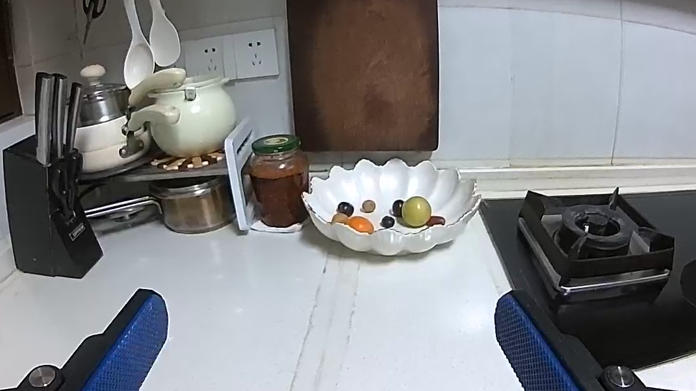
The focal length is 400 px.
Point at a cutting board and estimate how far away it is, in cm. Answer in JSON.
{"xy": [362, 17], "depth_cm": 65.4}
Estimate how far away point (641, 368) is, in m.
0.30
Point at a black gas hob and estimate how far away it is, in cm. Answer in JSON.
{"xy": [644, 327], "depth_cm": 34.5}
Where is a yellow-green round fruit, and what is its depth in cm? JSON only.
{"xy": [416, 210], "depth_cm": 61.7}
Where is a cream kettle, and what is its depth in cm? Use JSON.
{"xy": [189, 116], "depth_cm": 62.5}
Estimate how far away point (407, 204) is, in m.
0.62
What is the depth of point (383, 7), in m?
0.64
